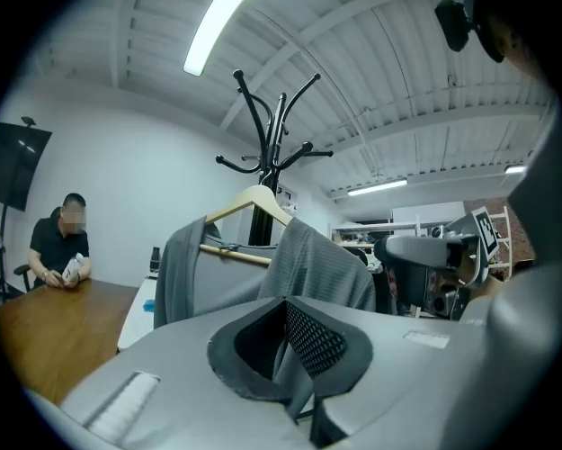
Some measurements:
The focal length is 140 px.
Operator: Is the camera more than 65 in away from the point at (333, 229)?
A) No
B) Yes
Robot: B)
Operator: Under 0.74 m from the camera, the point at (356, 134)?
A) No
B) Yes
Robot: A)
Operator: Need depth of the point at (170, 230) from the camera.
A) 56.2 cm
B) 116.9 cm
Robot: B)
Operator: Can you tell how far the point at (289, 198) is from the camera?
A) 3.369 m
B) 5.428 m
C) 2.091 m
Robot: C)
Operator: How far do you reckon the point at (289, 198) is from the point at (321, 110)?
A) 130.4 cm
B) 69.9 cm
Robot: A)
